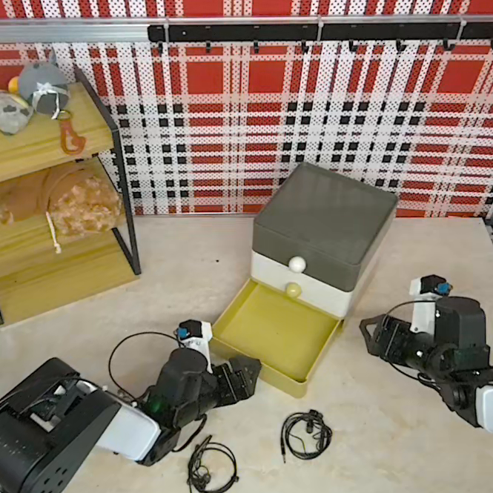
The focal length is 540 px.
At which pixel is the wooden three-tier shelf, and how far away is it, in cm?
(36, 223), 96.8 cm
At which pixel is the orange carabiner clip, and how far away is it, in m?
(78, 145), 0.868 m
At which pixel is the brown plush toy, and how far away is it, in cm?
(78, 199), 89.9 cm
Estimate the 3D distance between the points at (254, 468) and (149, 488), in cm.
17.1
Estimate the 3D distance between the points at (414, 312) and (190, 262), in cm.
49.8
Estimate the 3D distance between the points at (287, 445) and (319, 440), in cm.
5.4
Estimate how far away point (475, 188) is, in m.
1.213
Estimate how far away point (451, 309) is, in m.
0.716
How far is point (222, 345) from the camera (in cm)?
96.5
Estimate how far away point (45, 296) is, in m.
1.111
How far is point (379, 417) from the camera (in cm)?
94.6
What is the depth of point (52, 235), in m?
0.957
